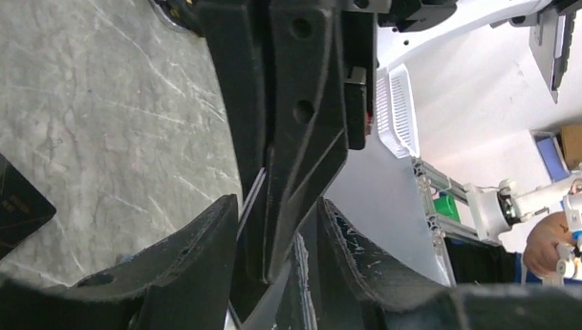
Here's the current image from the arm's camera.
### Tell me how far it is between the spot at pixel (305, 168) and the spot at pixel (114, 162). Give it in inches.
8.4

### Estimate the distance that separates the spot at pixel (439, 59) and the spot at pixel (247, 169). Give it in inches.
54.7

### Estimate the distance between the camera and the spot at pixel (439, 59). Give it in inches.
55.4

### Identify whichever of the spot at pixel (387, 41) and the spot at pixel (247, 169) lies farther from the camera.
spot at pixel (387, 41)

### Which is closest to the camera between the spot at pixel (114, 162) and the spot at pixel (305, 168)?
spot at pixel (305, 168)

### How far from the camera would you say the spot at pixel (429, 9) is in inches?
10.4

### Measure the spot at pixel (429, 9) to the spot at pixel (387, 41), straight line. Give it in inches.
6.5

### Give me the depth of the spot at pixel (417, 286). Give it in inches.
2.8

